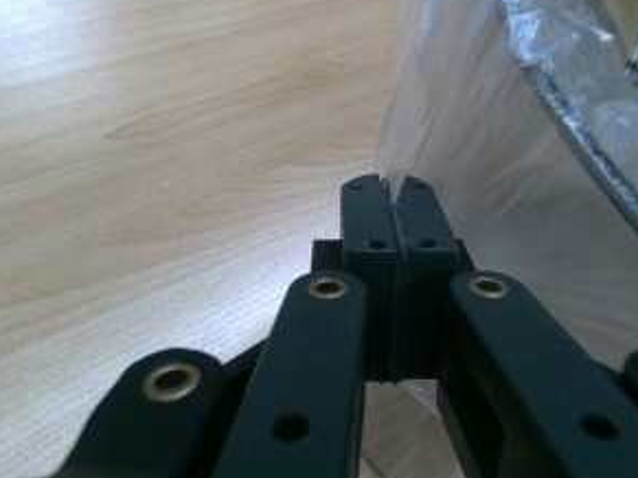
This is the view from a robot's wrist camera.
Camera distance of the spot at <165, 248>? 21.2 cm
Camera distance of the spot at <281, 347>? 6.4 cm
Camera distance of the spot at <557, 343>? 6.2 cm
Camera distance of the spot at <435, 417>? 20.0 cm
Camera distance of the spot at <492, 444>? 6.9 cm
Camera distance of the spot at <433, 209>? 10.0 cm
